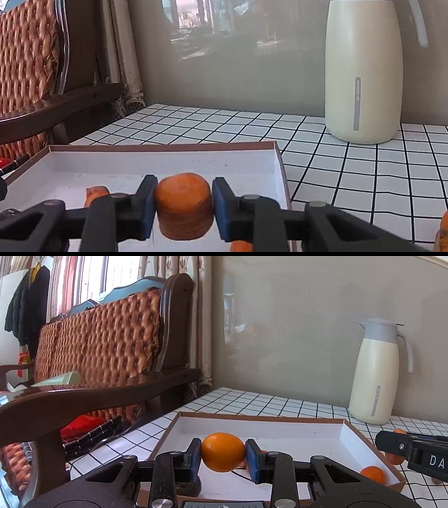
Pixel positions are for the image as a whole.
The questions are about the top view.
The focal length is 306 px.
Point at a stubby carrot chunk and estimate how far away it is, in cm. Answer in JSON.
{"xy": [184, 211], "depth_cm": 11.7}
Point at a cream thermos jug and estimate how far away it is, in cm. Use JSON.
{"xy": [363, 63], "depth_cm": 37.7}
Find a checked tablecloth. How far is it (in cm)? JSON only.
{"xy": [377, 169], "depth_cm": 34.0}
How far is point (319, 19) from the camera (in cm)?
52.0
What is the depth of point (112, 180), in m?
0.408
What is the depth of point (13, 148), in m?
0.806
